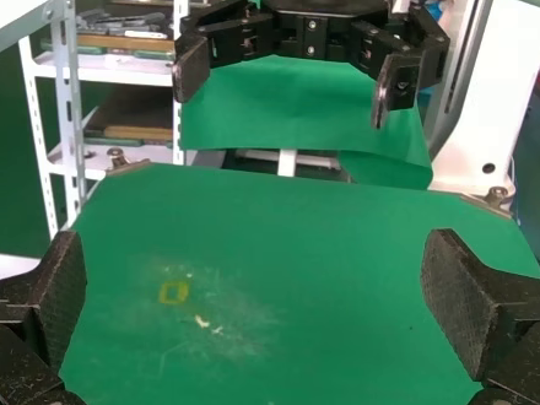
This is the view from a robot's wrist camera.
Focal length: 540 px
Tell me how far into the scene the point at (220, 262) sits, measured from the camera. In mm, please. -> About 687mm.
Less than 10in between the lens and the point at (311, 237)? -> No.
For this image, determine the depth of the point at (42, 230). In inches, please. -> About 86in.
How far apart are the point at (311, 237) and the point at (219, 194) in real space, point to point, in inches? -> About 6in.
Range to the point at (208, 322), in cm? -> About 60cm.
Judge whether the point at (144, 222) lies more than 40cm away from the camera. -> Yes.
